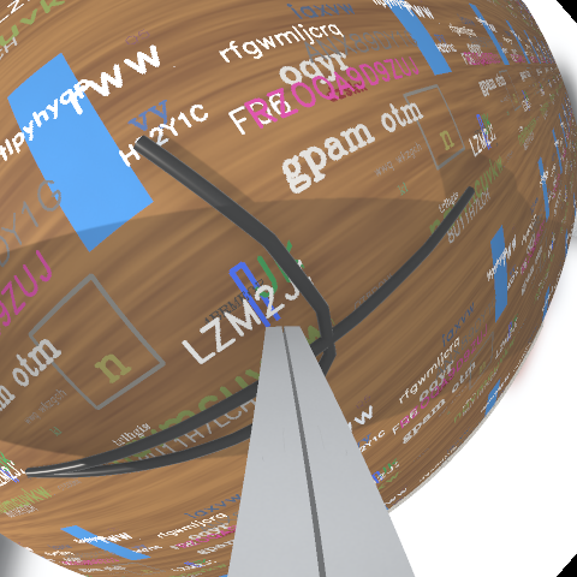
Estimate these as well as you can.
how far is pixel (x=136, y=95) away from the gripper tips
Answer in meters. 0.108
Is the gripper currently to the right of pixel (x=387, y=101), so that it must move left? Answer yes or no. no
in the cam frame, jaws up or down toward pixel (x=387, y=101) up
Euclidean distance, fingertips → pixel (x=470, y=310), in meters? 0.154
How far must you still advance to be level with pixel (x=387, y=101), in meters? 0.039
